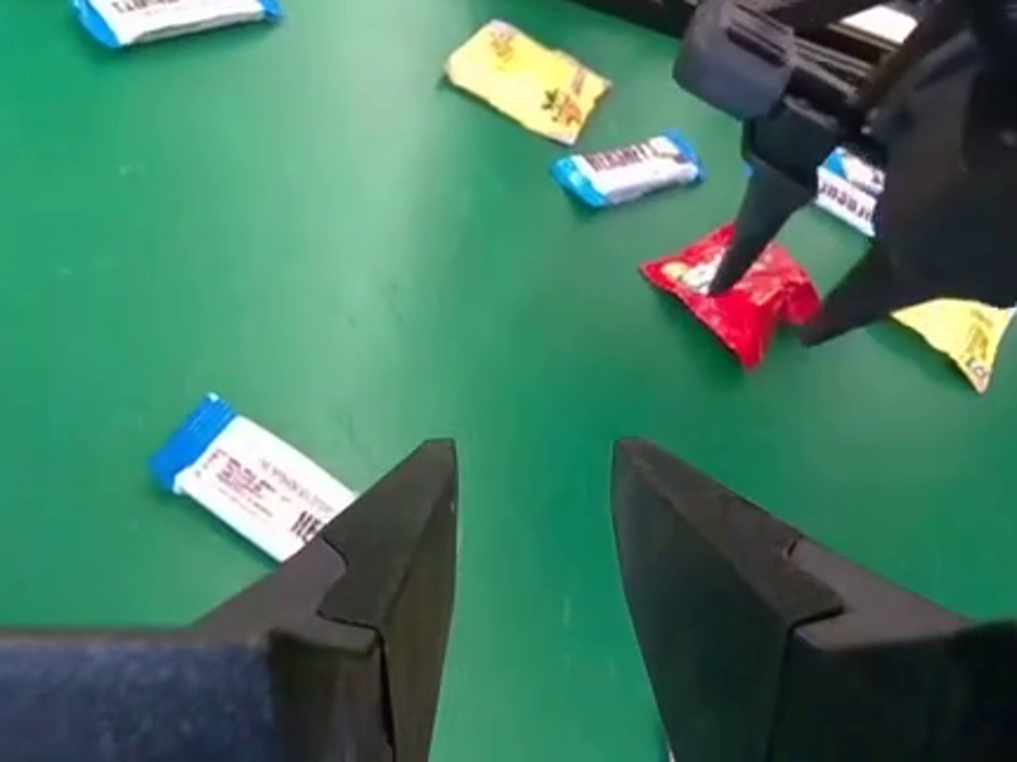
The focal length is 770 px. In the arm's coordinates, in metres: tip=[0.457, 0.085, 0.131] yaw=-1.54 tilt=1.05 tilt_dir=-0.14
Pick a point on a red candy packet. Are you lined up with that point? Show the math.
Red candy packet: pixel (776, 296)
Going straight down, the gripper lands at: (370, 709)
Offset right in the picture ~ 0.172 m
Offset up in the picture ~ 0.186 m
Picture right, in the arm's axes = (cos(yaw), sin(yaw)) = (cos(-1.54), sin(-1.54)) = (0.031, -1.000)
Picture up, in the arm's axes = (-sin(yaw), cos(yaw)) = (1.000, 0.031)
Move = offset right * picture right + offset up * picture up = 0.172 * (0.031, -1.000) + 0.186 * (1.000, 0.031) = (0.191, -0.166) m
Goal = tip + move = (0.457, 0.085) + (0.191, -0.166) = (0.648, -0.081) m
Distance to move = sqrt(0.191**2 + (-0.166)**2) = 0.253 m
Lined up (within 0.02 m)? 0.253 >= 0.02, so no
